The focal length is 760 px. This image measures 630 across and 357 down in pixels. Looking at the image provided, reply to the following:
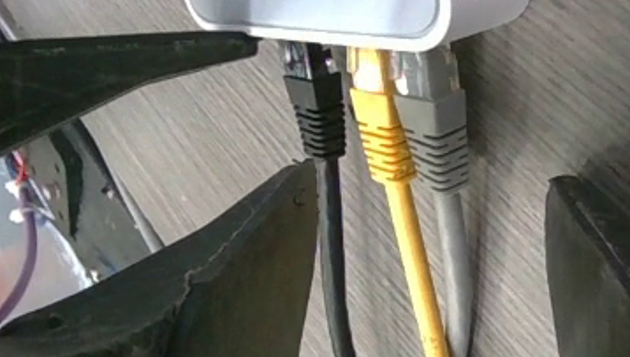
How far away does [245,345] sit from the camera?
0.342 feet

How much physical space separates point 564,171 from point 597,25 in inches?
1.26

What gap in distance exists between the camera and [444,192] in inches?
6.35

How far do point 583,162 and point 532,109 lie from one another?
0.015m

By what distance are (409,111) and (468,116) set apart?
1.6cm

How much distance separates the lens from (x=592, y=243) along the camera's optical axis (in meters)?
0.100

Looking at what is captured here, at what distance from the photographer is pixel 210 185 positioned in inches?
11.74

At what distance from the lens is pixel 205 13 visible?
19.7 centimetres

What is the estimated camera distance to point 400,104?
0.158m

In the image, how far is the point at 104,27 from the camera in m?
0.337

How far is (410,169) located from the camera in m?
0.167

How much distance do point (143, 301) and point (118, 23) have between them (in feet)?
0.836

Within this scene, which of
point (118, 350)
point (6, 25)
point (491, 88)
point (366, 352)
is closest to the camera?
point (118, 350)

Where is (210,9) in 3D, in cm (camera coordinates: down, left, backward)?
(-4.3, 2.6, -19.4)

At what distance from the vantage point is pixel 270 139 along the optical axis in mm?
245

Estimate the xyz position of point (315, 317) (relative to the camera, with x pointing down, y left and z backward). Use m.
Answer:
(0.046, -0.002, -0.262)

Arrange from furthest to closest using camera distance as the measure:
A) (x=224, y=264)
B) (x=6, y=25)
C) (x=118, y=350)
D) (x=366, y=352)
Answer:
1. (x=6, y=25)
2. (x=366, y=352)
3. (x=224, y=264)
4. (x=118, y=350)

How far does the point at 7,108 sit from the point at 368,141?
7.1 centimetres

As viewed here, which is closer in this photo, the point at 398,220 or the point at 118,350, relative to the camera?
the point at 118,350

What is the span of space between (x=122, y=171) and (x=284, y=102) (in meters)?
0.174

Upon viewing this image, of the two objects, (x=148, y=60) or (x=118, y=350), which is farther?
(x=148, y=60)

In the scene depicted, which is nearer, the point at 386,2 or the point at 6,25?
the point at 386,2

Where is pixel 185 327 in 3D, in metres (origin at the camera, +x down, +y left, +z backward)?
(0.015, 0.012, -0.081)
